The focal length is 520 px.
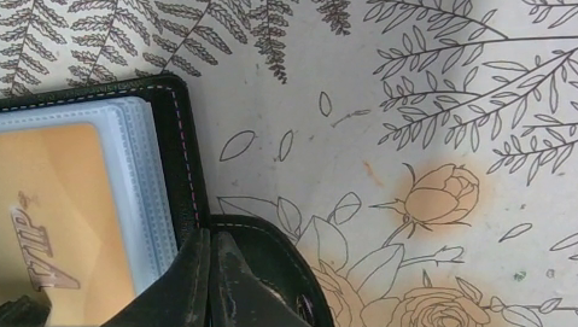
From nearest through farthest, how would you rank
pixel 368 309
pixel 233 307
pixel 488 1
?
1. pixel 233 307
2. pixel 488 1
3. pixel 368 309

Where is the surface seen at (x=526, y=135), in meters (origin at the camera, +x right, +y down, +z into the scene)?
(0.058, -0.007, 0.139)

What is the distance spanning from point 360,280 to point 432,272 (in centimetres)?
2.0

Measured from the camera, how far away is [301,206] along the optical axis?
0.487ft

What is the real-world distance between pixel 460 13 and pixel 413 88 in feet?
0.066

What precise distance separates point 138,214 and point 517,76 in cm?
10.2

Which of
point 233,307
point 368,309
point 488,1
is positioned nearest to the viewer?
point 233,307

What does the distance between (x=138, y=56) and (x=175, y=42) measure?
0.011 metres

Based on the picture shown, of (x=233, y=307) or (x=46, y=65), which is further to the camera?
(x=46, y=65)

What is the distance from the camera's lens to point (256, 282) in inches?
4.07

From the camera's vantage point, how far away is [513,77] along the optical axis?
0.135m

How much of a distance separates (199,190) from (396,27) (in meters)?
0.067

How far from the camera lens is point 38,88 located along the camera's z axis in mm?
143

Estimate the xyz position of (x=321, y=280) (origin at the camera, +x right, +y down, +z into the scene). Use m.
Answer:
(0.009, 0.034, 0.155)

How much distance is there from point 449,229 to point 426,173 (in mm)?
18

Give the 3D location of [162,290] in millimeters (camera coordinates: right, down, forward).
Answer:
(-24, 24, 96)

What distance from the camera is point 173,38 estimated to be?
13.6 centimetres

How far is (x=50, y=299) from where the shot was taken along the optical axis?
0.151 m

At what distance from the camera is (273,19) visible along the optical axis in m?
0.134

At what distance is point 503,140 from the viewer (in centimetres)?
13.9

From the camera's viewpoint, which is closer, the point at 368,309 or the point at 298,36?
the point at 298,36

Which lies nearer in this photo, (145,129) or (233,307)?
(233,307)

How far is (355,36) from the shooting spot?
0.440 ft
